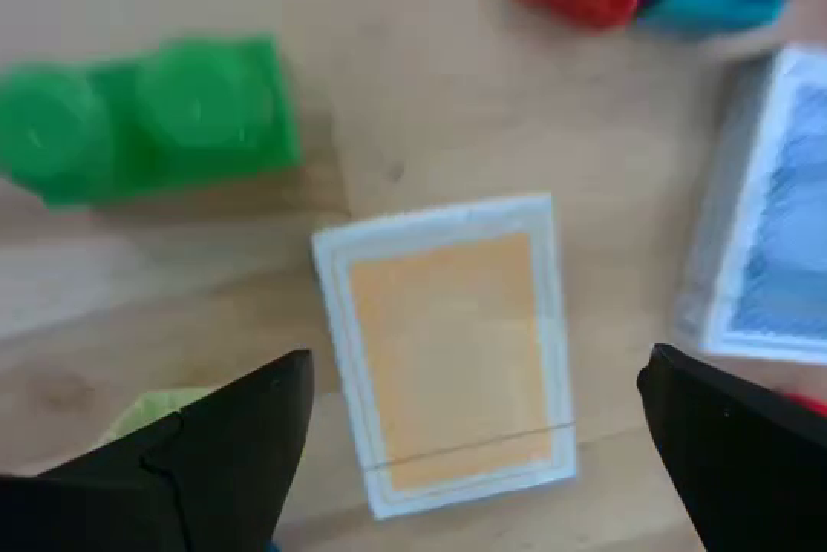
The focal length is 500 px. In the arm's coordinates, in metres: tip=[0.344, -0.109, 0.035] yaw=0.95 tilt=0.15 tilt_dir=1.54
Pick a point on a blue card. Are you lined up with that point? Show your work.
Blue card: at (812, 230)
Spot straight below the gripper: (455, 319)
Error right in the image ≈ 0.110 m
Error up in the image ≈ 0.022 m
Image right, in the arm's axes = (cos(yaw), sin(yaw)) = (cos(0.95), sin(0.95)) = (0.582, 0.813)
Image up, in the arm's axes = (-sin(yaw), cos(yaw)) = (-0.813, 0.582)
Move = error right * image right + error up * image up = 0.110 * (0.582, 0.813) + 0.022 * (-0.813, 0.582) = (0.046, 0.102) m
New position = tip + move = (0.344, -0.109) + (0.046, 0.102) = (0.390, -0.007) m
Length of the move = sqrt(0.046^2 + 0.102^2) = 0.112 m
Lined up (within 0.02 m)? 0.112 >= 0.02, so no
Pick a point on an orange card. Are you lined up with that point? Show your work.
Orange card: at (452, 345)
Spot straight below the gripper: (455, 319)
Error right in the image ≈ -0.001 m
Error up in the image ≈ -0.008 m
Image right, in the arm's axes = (cos(yaw), sin(yaw)) = (cos(0.95), sin(0.95)) = (0.582, 0.813)
Image up, in the arm's axes = (-sin(yaw), cos(yaw)) = (-0.813, 0.582)
Move = error right * image right + error up * image up = -0.001 * (0.582, 0.813) + (-0.008) * (-0.813, 0.582) = (0.006, -0.005) m
New position = tip + move = (0.344, -0.109) + (0.006, -0.005) = (0.350, -0.114) m
Length of the move = sqrt(0.006^2 + (-0.005)^2) = 0.008 m
Lined up (within 0.02 m)? 0.008 < 0.02, so yes
